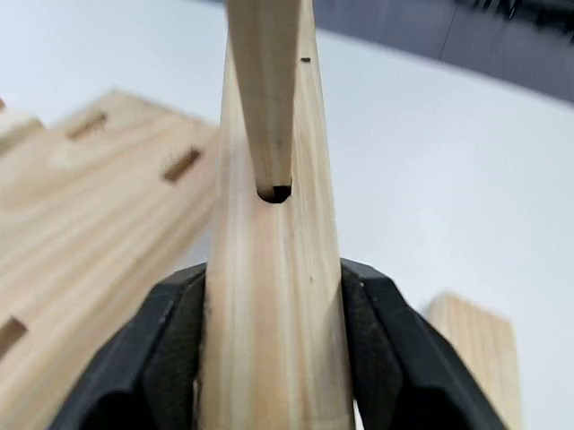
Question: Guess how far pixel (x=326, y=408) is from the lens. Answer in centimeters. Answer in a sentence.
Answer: Pixel (x=326, y=408) appears at a camera distance of 6.9 centimeters.

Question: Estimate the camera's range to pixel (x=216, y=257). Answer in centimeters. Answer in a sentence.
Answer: The distance between the lens and pixel (x=216, y=257) is 8.7 centimeters.

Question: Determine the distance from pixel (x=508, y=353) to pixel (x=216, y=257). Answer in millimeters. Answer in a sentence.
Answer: Between pixel (x=508, y=353) and pixel (x=216, y=257), the distance is 142 millimeters.

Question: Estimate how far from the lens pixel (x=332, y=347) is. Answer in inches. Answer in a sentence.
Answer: The range from the camera to pixel (x=332, y=347) is 2.9 inches.

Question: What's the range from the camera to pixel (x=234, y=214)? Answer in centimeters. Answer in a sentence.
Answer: The distance from the camera to pixel (x=234, y=214) is 9.1 centimeters.

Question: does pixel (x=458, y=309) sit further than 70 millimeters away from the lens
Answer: yes

